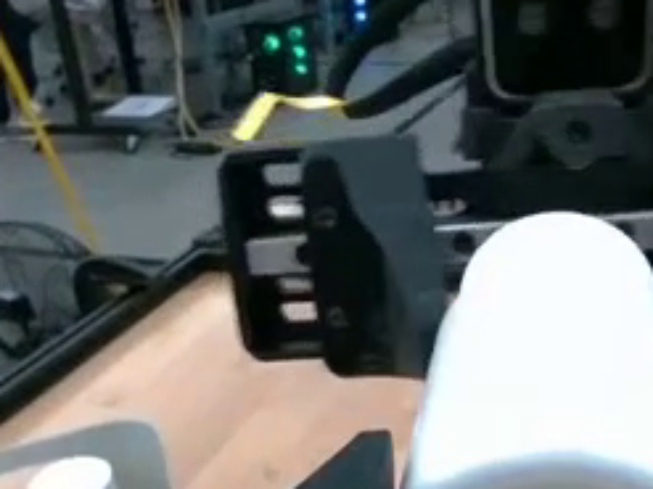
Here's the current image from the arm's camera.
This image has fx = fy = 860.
For this image, determine the depth of pixel (167, 178). -> 4.18 m
Distance from pixel (85, 43) to pixel (75, 109)? -> 0.44 m
Is the gap between the camera and pixel (300, 186) smaller than 0.34 m? True or false? -> True
Who's farther from the camera here, pixel (596, 1) or pixel (75, 109)? -> Pixel (75, 109)
Is it the case that pixel (249, 30) is closer to the camera than pixel (651, 239)? True or false? -> False
What's the as-the-crow-flies distance from pixel (167, 178) to pixel (596, 1)? -> 4.05 m
